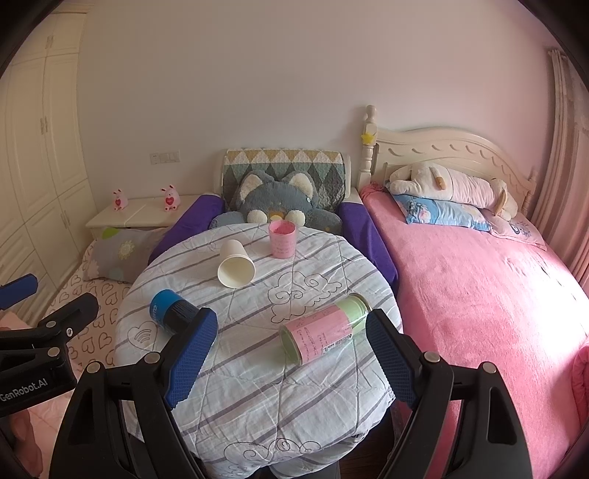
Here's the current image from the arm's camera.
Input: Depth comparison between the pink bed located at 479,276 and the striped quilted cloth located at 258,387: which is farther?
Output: pink bed
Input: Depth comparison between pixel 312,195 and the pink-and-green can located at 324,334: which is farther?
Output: pixel 312,195
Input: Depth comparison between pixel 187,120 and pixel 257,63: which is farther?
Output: pixel 187,120
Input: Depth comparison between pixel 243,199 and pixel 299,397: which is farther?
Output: pixel 243,199
